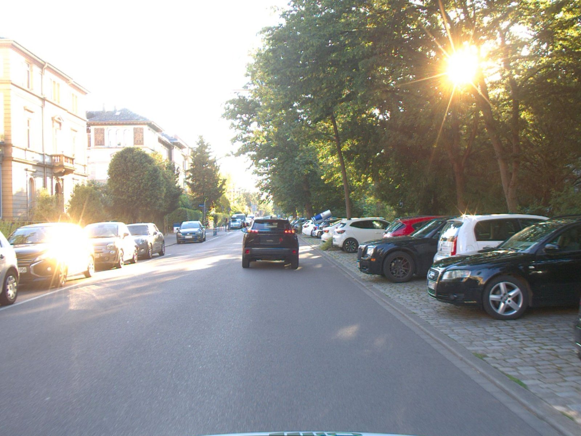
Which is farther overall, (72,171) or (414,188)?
(72,171)

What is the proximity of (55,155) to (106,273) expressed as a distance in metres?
31.5

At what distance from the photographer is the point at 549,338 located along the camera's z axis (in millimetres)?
7062

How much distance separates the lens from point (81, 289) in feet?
40.1

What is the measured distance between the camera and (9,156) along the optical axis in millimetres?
37942

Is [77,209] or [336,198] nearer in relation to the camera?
[77,209]

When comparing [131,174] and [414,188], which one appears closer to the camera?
[414,188]

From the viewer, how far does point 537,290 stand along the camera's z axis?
8631mm

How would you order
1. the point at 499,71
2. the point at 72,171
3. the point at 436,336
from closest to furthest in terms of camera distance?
the point at 436,336 → the point at 499,71 → the point at 72,171

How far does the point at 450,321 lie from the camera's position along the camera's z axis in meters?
8.48

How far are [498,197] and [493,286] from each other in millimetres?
16861

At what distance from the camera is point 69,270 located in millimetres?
14510

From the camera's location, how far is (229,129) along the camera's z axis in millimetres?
56951

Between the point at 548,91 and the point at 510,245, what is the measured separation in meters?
12.9

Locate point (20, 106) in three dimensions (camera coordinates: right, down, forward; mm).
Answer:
(-18278, -7183, 39445)

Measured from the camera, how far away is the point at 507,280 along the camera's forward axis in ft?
29.8

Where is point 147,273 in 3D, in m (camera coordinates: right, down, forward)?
(-3.87, 1.42, 15.82)

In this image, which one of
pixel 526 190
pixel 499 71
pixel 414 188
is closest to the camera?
pixel 499 71

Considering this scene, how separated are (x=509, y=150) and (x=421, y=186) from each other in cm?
705

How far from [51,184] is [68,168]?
2128mm

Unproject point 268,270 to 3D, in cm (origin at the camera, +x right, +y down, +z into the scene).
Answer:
(-61, 142, 1653)

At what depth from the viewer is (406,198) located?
26896mm

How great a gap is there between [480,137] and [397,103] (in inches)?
220
